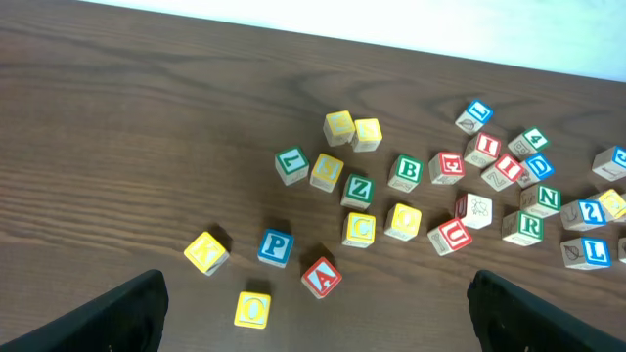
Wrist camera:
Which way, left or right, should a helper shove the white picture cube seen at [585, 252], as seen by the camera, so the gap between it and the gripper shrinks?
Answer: Left.
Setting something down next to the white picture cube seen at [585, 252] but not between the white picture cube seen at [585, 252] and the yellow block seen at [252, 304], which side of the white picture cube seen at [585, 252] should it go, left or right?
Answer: Right.
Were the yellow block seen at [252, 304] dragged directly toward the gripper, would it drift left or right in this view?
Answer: Right.
